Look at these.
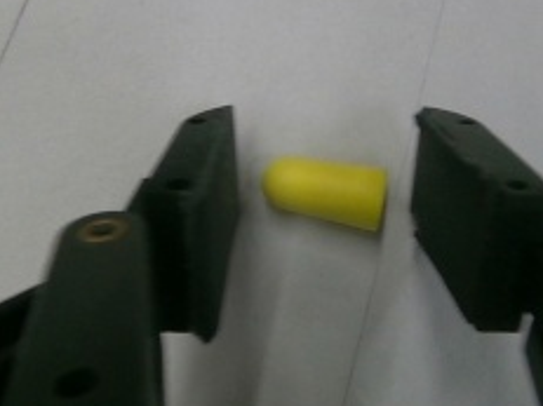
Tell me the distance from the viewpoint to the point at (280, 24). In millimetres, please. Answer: 117
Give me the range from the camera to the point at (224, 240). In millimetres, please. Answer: 87
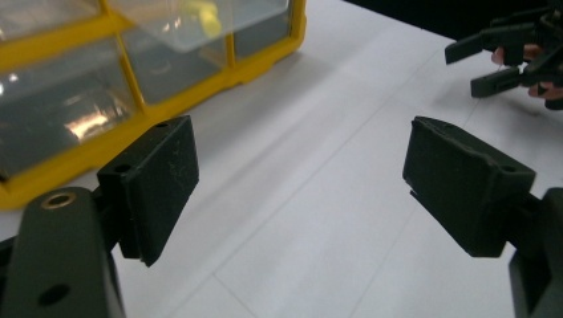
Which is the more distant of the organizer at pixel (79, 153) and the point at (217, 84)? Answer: point at (217, 84)
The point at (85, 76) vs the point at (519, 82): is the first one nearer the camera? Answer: yes
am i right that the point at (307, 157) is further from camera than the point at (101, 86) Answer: yes
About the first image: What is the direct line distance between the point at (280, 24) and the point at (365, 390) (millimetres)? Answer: 82
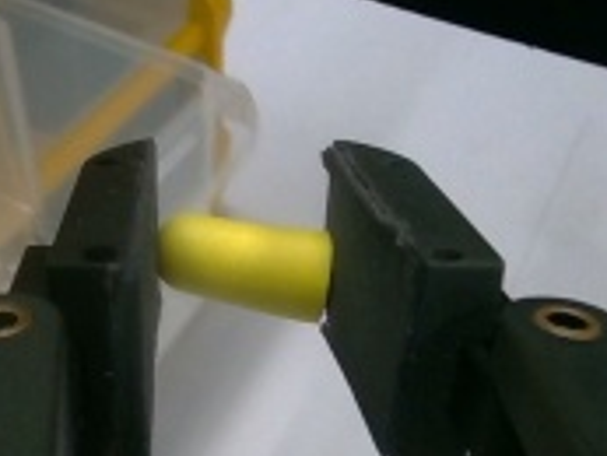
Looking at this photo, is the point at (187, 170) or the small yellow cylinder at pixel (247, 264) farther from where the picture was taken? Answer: point at (187, 170)
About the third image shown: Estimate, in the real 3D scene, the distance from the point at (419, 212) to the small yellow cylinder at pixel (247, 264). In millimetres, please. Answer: 22
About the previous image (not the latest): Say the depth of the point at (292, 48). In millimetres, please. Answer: 412
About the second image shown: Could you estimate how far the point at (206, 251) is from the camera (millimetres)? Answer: 222
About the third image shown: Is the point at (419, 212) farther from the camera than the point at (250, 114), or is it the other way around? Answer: point at (250, 114)
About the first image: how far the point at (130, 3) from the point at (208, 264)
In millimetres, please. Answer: 73
